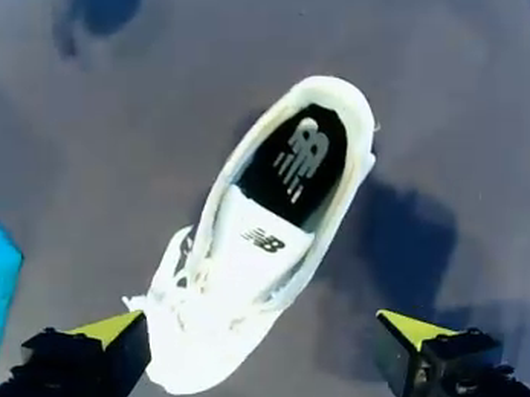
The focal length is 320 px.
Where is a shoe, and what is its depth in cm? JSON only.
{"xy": [232, 271], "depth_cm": 18.7}
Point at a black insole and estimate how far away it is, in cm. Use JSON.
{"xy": [294, 171], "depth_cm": 23.4}
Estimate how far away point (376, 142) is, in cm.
26.3
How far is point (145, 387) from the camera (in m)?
0.30
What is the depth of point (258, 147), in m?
0.20
